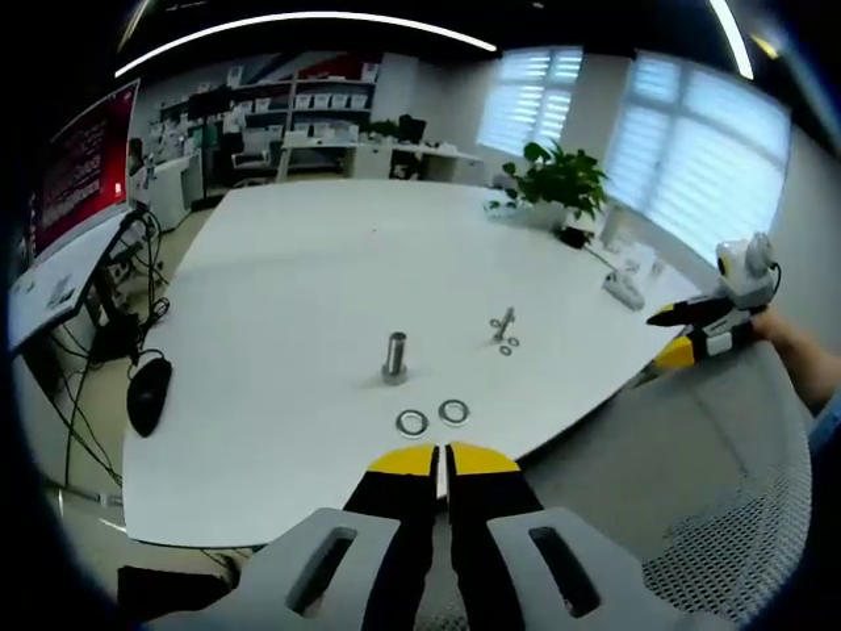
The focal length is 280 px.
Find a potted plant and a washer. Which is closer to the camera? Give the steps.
Potted plant: pixel (559, 184), depth ~ 85.1 cm
Washer: pixel (404, 414), depth ~ 29.6 cm
Compare the depths: 29.6 < 85.1
Closer to the camera: washer
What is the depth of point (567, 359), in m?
0.424
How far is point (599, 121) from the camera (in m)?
2.100
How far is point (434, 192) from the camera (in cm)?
107.6
